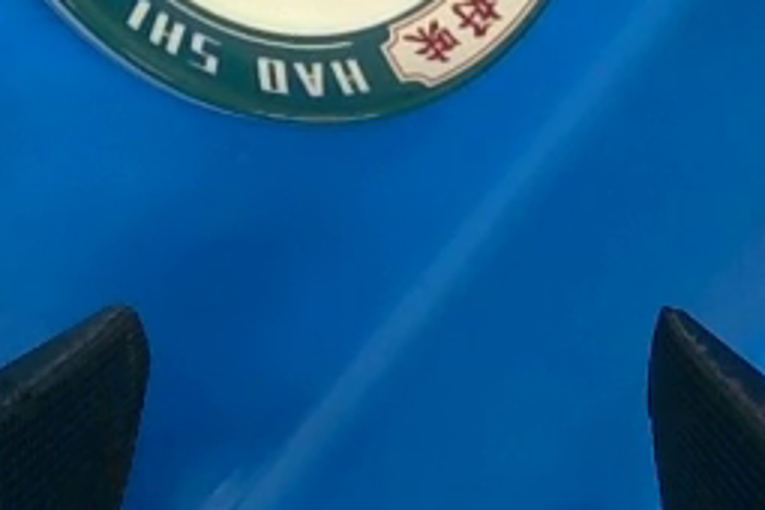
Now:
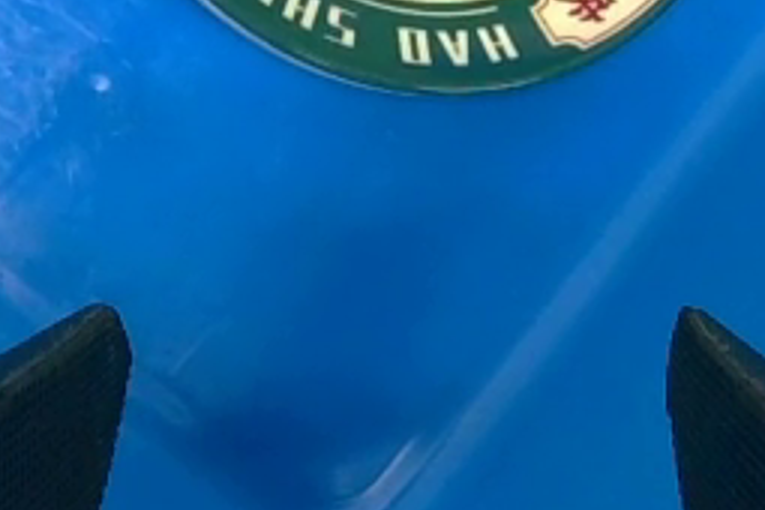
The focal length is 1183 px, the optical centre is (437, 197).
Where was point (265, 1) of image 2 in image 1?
[133, 25]
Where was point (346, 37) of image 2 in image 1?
[208, 64]
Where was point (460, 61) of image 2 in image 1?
[315, 92]
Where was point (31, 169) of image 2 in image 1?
out of view
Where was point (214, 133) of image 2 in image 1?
[69, 149]
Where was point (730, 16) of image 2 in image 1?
[558, 62]
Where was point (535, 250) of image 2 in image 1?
[373, 273]
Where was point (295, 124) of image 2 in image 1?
[149, 144]
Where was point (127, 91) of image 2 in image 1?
out of view
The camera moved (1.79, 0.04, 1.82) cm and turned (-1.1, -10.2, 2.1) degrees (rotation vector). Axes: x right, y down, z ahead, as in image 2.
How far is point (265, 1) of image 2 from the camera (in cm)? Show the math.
Match in image 1: (133, 25)
Lens distortion: small
Corrected for the turn = (133, 25) rotated by (1.1, 10.2, -2.1) degrees = (343, 14)
Disparity in x = 343 − 265 = 78 px
Pixels from centre = 343 − 437 = -94 px
Depth = (focal length × move right − pixels from centre × move ahead) ÷ disparity = (1183 × 1.79 − (-94) × 1.82) ÷ 78 = (2117.57 − (-171.08)) ÷ 78 = 2288.65 ÷ 78 = 29.3 cm
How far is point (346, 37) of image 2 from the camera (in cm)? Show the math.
Match in image 1: (208, 64)
Lens distortion: small
Corrected for the turn = (208, 64) rotated by (1.1, 10.2, -2.1) degrees = (416, 48)
Disparity in x = 416 − 346 = 70 px
Pixels from centre = 416 − 437 = -21 px
Depth = (focal length × move right − pixels from centre × move ahead) ÷ disparity = (1183 × 1.79 − (-21) × 1.82) ÷ 70 = (2117.57 − (-38.22)) ÷ 70 = 2155.79 ÷ 70 = 30.8 cm
